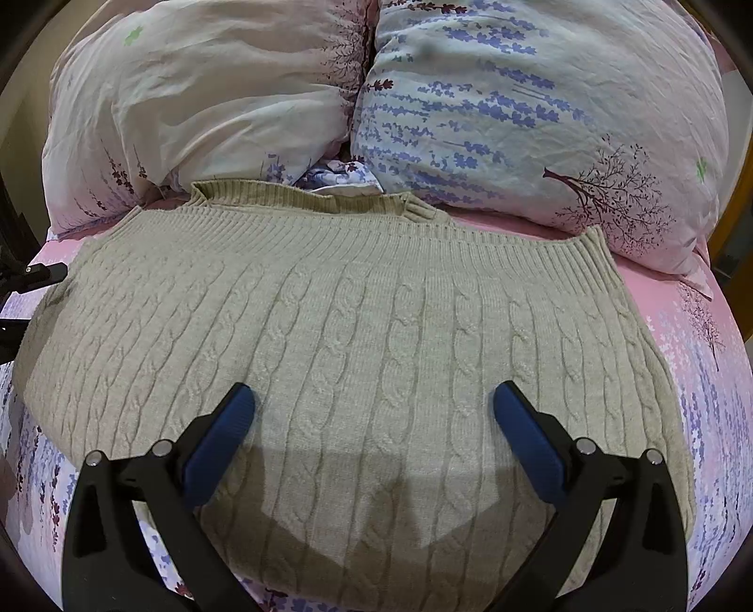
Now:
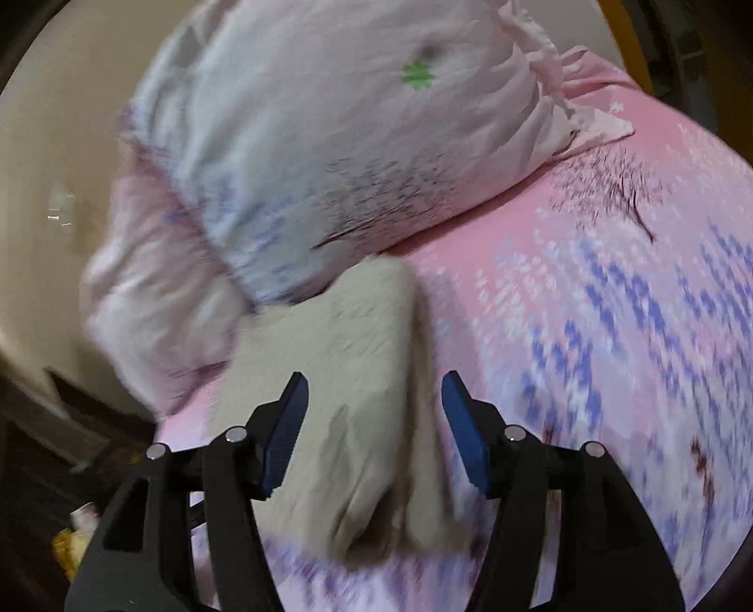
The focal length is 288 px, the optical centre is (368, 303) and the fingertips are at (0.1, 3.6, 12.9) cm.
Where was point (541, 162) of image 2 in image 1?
[677, 273]
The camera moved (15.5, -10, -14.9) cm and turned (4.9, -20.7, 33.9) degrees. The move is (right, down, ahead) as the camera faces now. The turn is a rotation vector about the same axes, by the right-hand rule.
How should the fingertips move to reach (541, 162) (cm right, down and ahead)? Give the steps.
In image 1: (677, 273)
Lens distortion: too large to triangulate
Depth ≈ 21.1 cm
Right of the camera ≈ 16.3 cm
Down from the camera ≈ -13.3 cm
Offset = (right, down, depth) - fingertips = (16.3, -13.3, 21.1) - (0.1, 3.6, 12.9) = (16.2, -16.9, 8.2) cm
Is that point where the fingertips would close? no
